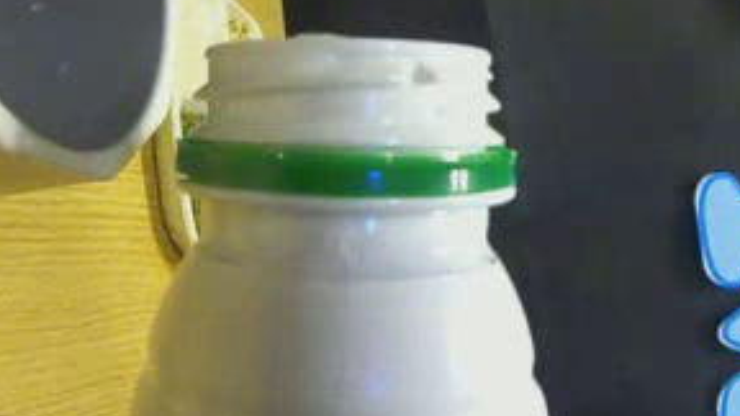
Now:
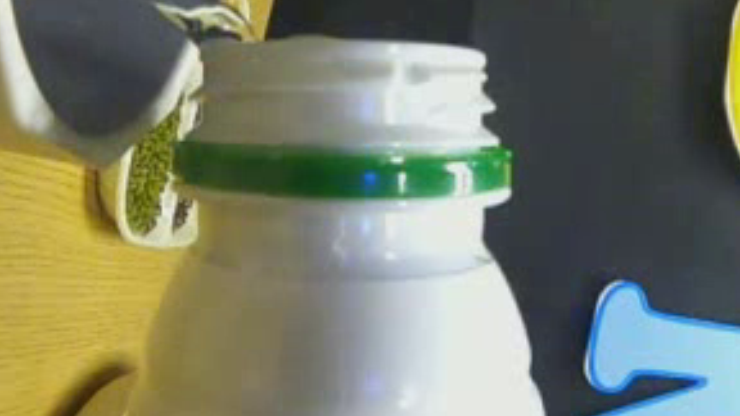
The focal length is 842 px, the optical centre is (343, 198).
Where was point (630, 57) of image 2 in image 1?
out of view
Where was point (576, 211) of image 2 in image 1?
[641, 119]
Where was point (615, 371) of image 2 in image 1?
[734, 262]
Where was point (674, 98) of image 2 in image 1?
out of view
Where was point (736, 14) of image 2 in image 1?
out of view
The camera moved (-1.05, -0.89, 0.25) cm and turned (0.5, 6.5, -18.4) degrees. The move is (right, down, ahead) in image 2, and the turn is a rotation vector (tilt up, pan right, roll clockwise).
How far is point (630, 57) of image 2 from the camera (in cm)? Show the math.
In image 1: out of view, so can't triangulate
Depth by eye ~ 79.2 cm
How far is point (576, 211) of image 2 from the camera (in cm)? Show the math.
In image 1: (641, 119)
Lens distortion: too large to triangulate
Depth by eye ~ 78.1 cm
